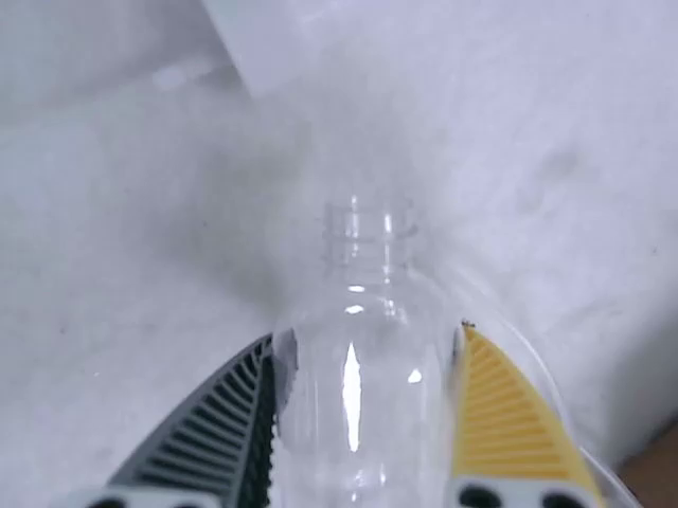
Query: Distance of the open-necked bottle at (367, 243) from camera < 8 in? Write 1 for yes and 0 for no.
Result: 1
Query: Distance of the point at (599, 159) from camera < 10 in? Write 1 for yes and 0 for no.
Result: 1
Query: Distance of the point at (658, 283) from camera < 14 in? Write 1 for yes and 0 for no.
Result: 1
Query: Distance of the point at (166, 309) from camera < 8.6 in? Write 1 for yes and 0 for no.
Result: 1
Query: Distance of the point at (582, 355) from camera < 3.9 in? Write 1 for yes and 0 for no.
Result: 0
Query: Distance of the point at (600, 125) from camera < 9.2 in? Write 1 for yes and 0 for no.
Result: 1
